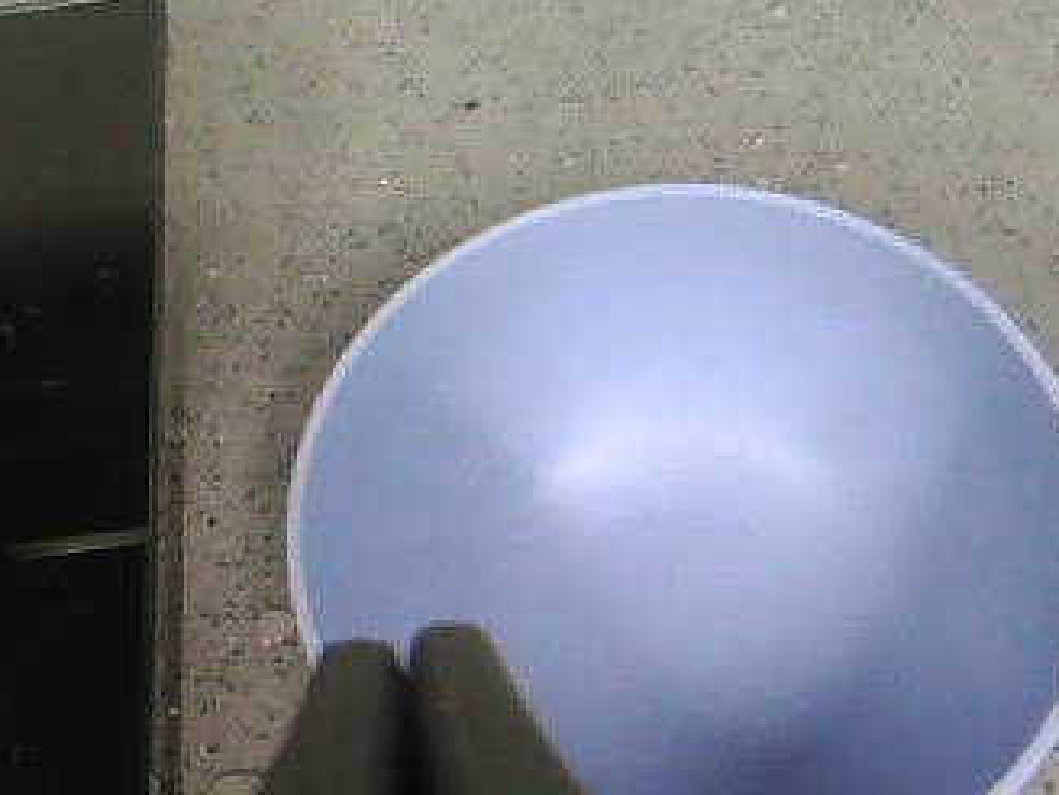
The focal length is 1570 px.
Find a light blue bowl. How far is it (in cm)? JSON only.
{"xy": [750, 483], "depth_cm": 36.8}
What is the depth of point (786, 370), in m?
0.36
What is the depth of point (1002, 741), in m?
0.27
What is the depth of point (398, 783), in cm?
9.2
